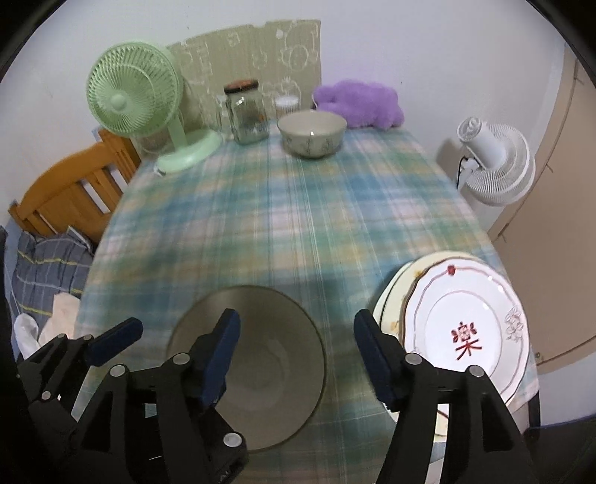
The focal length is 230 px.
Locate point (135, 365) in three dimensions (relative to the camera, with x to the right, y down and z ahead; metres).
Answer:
(-0.200, 0.138, 0.209)

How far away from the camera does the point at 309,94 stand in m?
0.480

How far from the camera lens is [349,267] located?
0.274 m

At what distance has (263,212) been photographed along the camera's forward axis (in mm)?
332

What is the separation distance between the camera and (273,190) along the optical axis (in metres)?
0.359

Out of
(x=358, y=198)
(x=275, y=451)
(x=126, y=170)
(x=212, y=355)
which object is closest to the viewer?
(x=212, y=355)

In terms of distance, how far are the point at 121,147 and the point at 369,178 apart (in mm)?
647

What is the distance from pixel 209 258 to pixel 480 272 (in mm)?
340

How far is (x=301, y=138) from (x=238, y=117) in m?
0.166

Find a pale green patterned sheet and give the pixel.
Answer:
(250, 48)

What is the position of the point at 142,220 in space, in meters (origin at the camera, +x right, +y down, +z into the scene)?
(-0.282, -0.062, 0.349)

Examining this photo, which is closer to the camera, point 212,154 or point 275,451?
point 275,451

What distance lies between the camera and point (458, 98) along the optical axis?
17.86 inches

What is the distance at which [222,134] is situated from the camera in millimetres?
501

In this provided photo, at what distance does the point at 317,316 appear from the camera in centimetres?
24.1

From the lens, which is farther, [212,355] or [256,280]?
[256,280]

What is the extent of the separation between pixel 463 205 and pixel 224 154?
48.3 centimetres

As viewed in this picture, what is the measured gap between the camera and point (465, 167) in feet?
1.652
